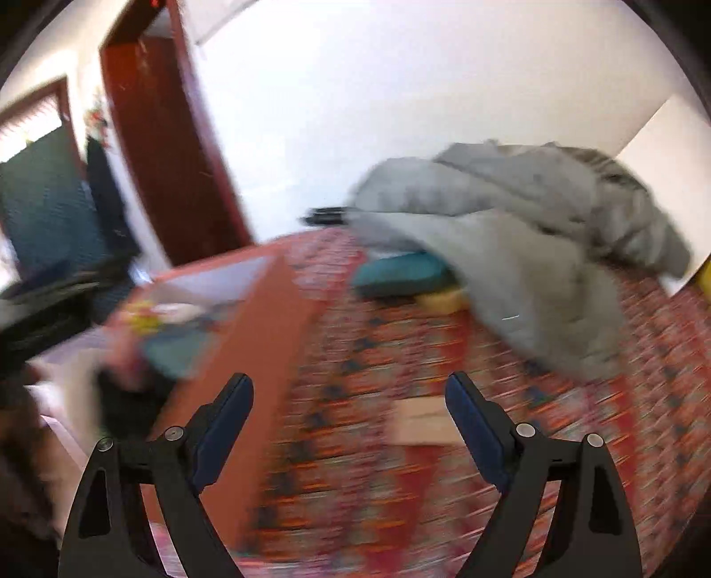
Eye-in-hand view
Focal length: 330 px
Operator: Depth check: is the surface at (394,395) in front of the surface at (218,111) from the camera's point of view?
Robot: yes
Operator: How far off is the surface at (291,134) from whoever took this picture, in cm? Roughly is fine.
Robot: 78
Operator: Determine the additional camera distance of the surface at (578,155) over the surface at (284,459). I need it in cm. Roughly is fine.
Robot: 10
